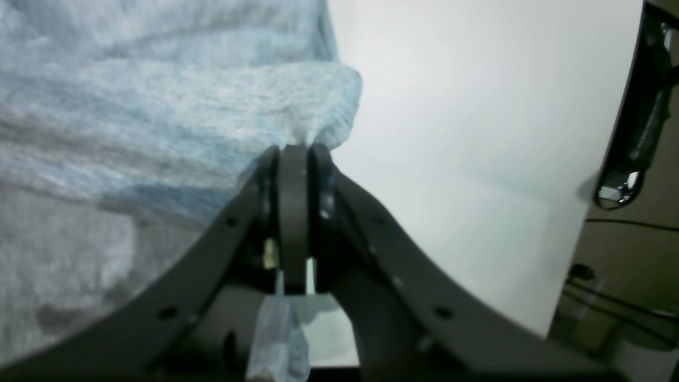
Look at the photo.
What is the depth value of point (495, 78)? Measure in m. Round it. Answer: I'd say 0.25 metres.
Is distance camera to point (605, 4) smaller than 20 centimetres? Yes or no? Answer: no
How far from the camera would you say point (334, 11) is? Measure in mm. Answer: Roughly 202 millimetres from the viewpoint.
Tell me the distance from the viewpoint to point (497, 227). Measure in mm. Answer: It's about 287 millimetres away.
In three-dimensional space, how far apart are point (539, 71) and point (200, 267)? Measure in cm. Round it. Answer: About 29 centimetres apart.
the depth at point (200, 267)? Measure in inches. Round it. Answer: Around 3 inches.
